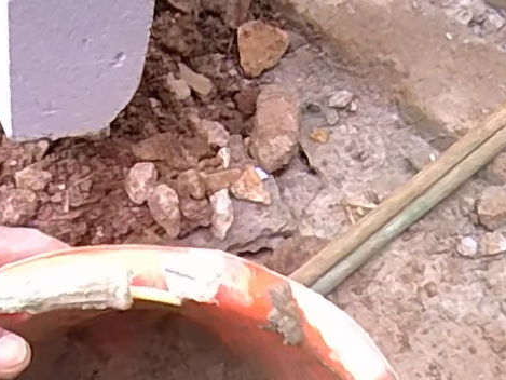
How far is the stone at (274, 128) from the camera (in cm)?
65.2
